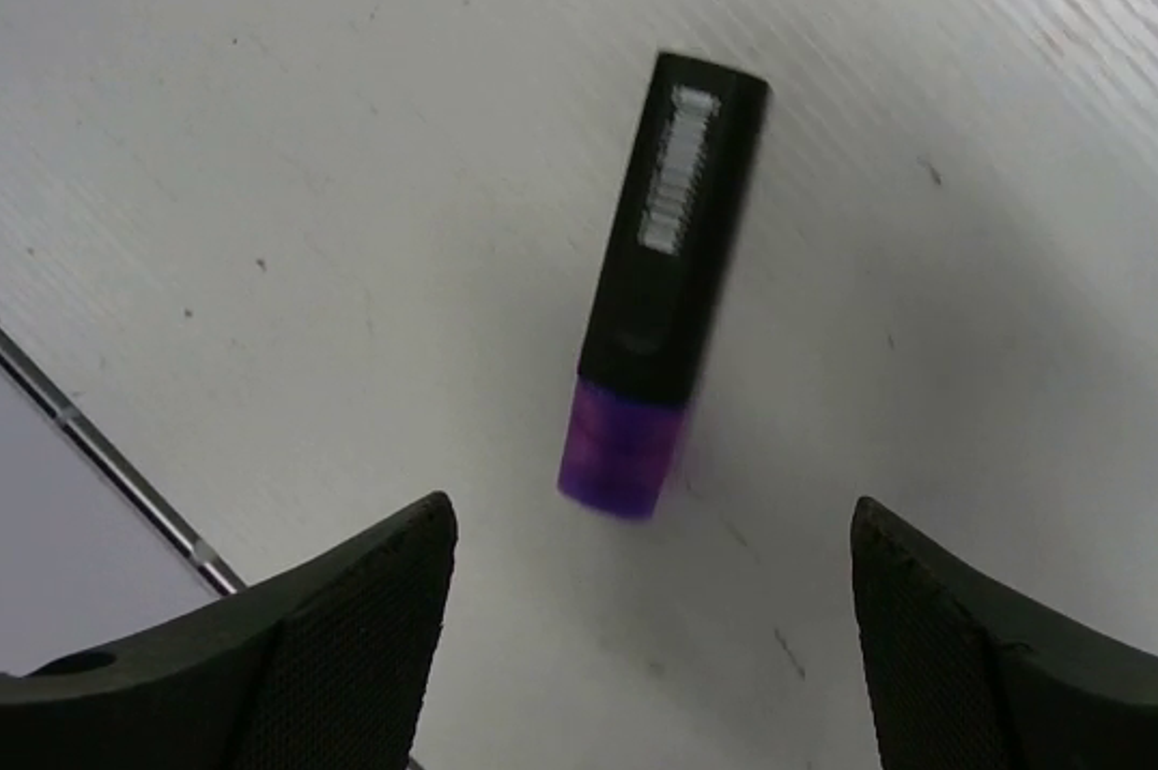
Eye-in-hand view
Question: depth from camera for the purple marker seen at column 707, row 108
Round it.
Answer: around 17 cm

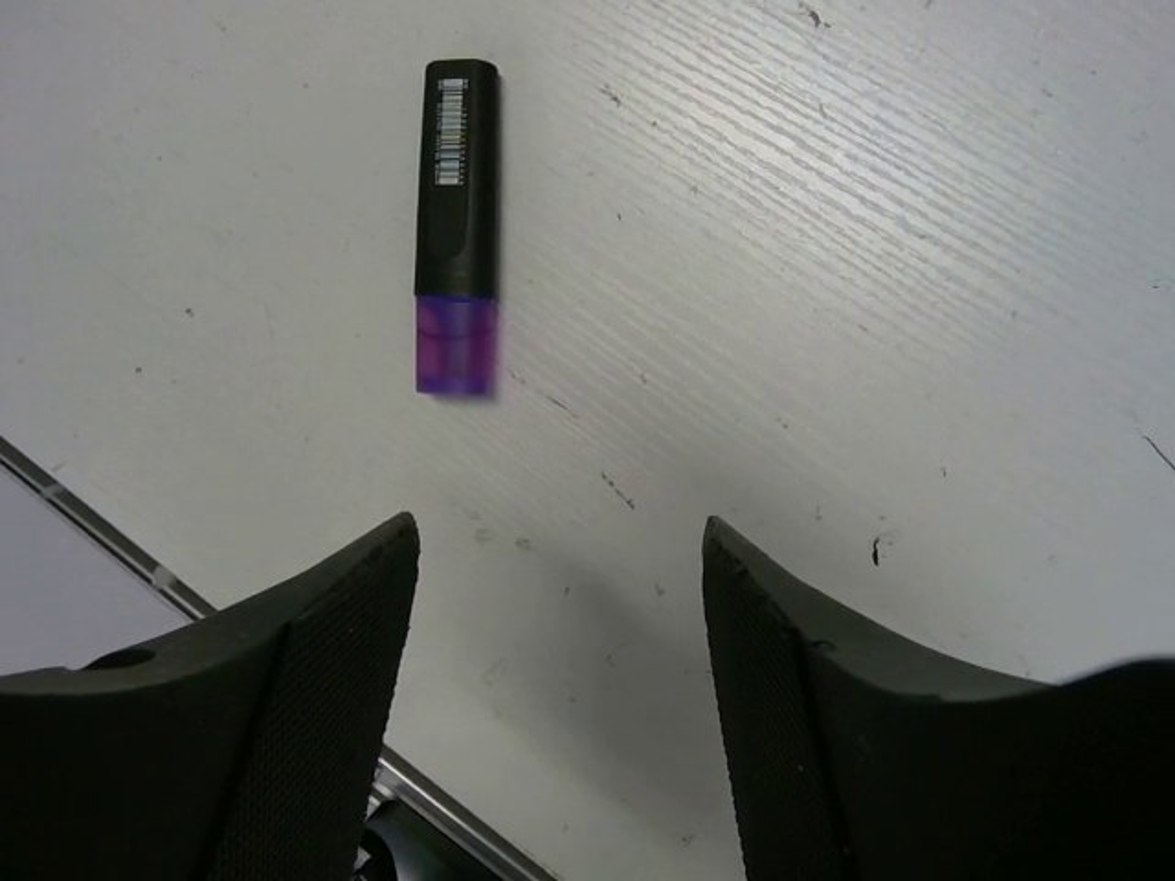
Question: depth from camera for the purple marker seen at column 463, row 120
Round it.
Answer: around 22 cm

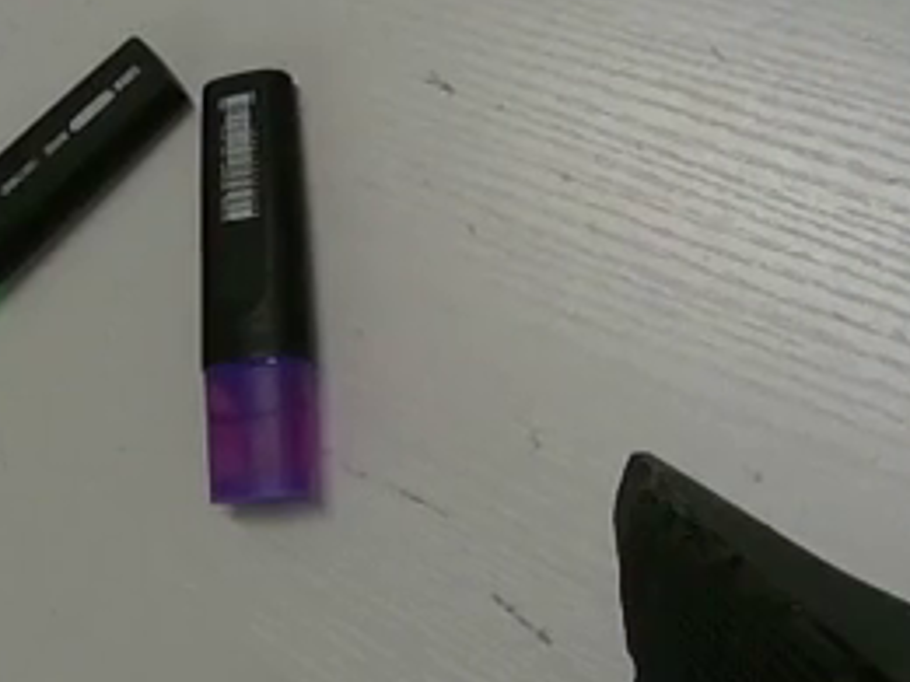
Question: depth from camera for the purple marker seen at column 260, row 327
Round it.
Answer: around 32 cm

